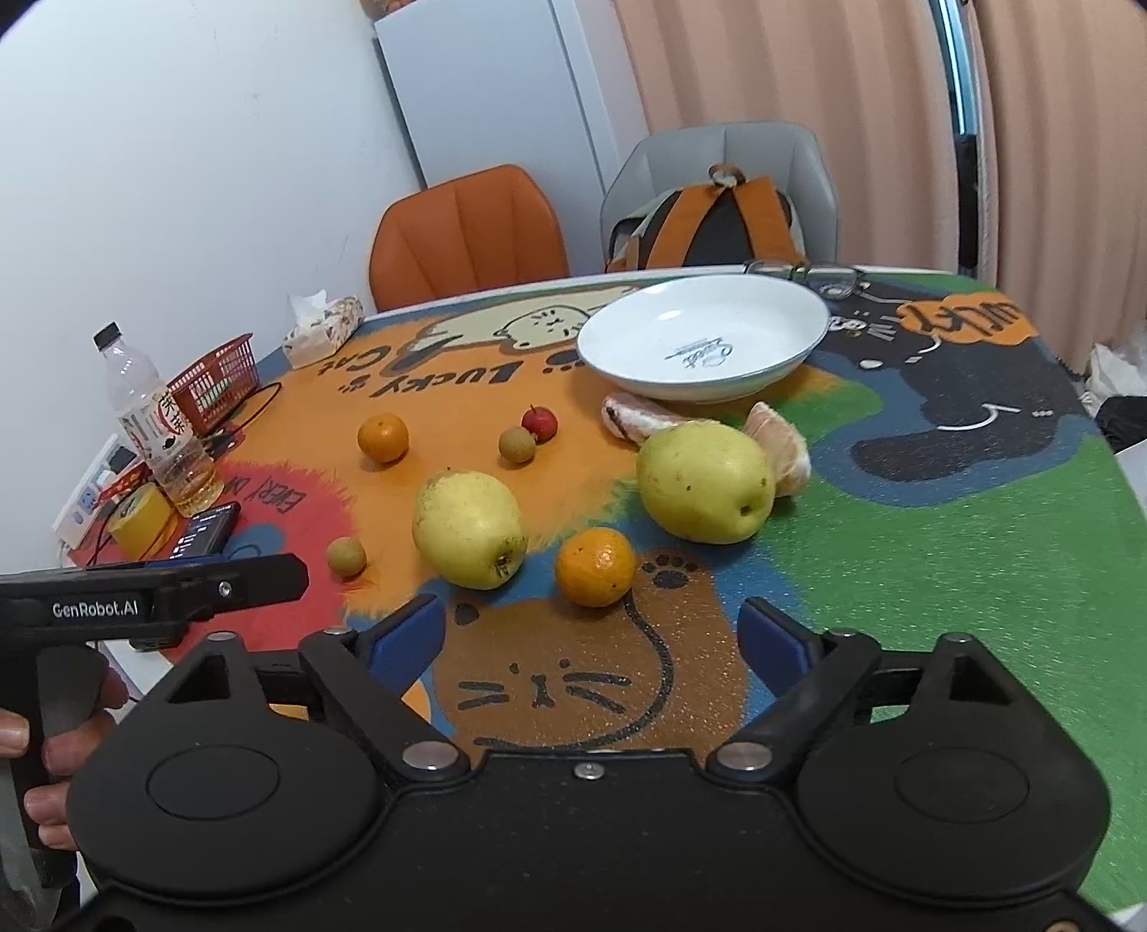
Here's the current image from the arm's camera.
With only leftward moves allowed in the camera's view, which of the small orange located at x=596, y=566 or the bottle located at x=162, y=424 should be moved to close the gap between them?
The small orange.
Which appears later when sweeping across the photo from right to left, the bottle located at x=162, y=424 or the small orange located at x=596, y=566?
The bottle.
Would the bottle located at x=162, y=424 need a longer hook than the small orange located at x=596, y=566 to pull it in to the camera?
Yes.
Considering only the bottle located at x=162, y=424 and the small orange located at x=596, y=566, is the small orange located at x=596, y=566 in the foreground or the background?
The foreground.
